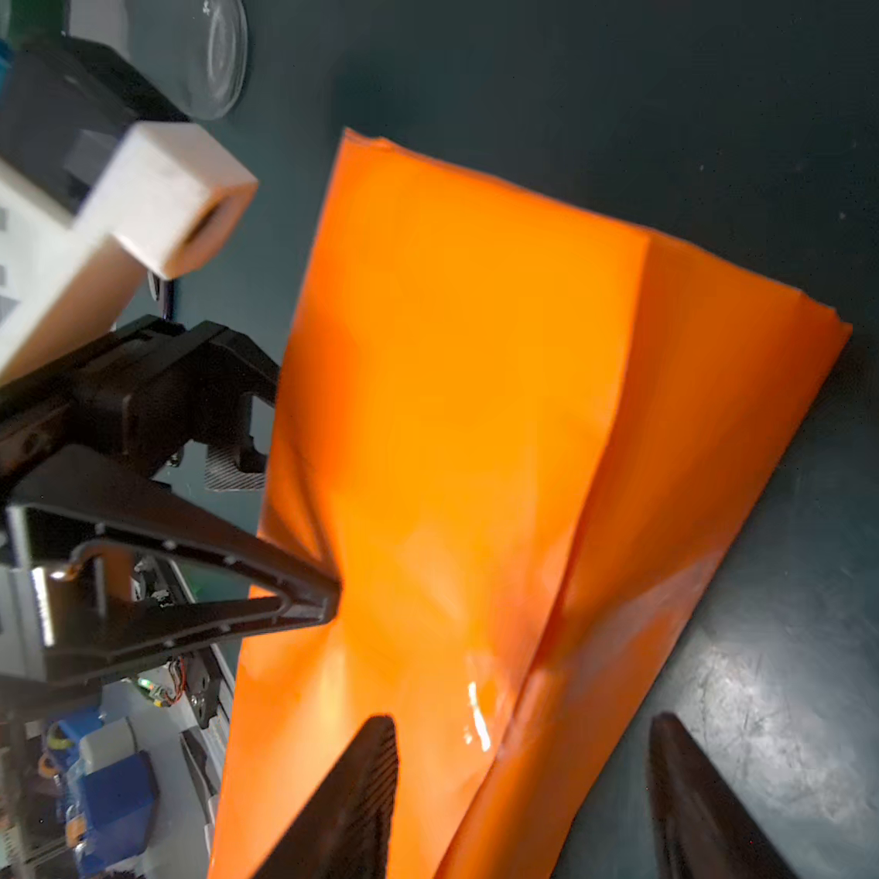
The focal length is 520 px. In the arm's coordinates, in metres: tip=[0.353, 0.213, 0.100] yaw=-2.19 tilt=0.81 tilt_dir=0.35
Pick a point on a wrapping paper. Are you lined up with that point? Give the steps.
Wrapping paper: pixel (473, 363)
Spot straight below the gripper: (566, 710)
Error right in the image ≈ -0.014 m
Error up in the image ≈ 0.068 m
Image right, in the arm's axes = (cos(yaw), sin(yaw)) = (cos(-2.19), sin(-2.19)) = (-0.580, -0.814)
Image up, in the arm's axes = (-sin(yaw), cos(yaw)) = (0.814, -0.580)
Move = error right · image right + error up · image up = -0.014 · (-0.580, -0.814) + 0.068 · (0.814, -0.580) = (0.063, -0.028) m
Target = tip + move = (0.353, 0.213) + (0.063, -0.028) = (0.416, 0.185) m
Distance to move = √(0.063² + (-0.028)²) = 0.069 m
Lined up (within 0.02 m)? 0.069 ≥ 0.02, so no
